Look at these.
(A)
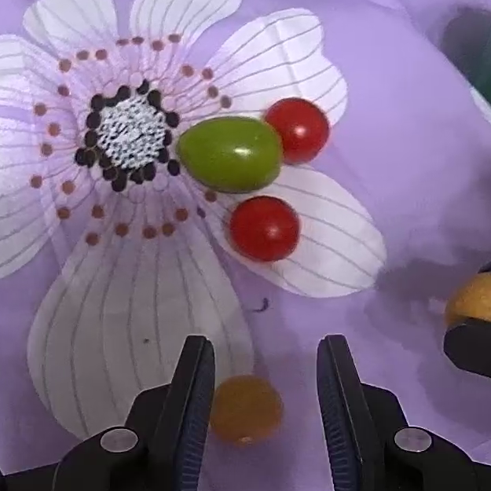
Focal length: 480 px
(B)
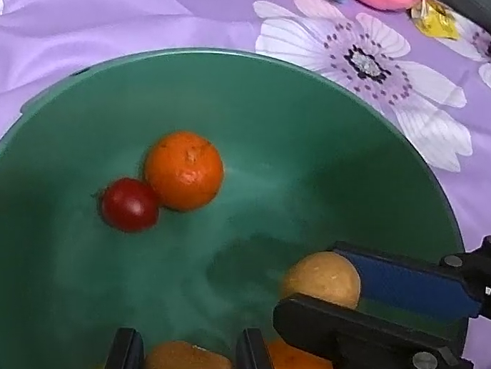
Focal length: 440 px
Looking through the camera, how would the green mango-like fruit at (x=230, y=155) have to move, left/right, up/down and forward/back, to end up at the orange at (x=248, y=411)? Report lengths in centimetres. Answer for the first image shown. 0.9 centimeters right / 9.0 centimeters down / 5.0 centimeters back.
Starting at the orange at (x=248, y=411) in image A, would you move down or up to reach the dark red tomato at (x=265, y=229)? Up.
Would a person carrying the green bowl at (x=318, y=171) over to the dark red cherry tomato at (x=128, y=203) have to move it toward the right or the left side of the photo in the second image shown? Left.
